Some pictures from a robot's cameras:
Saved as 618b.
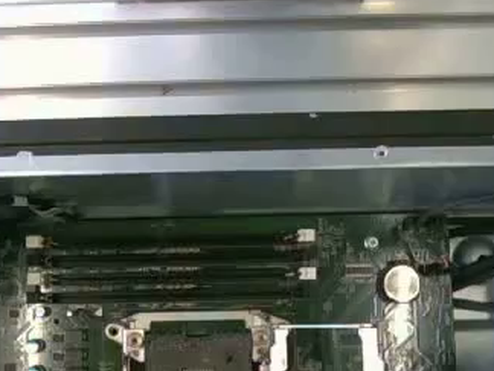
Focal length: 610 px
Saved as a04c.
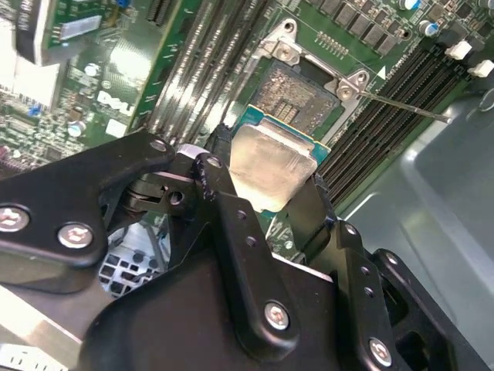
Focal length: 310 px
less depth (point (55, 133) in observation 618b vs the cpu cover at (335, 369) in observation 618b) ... point (55, 133) in observation 618b
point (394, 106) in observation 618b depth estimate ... 39cm
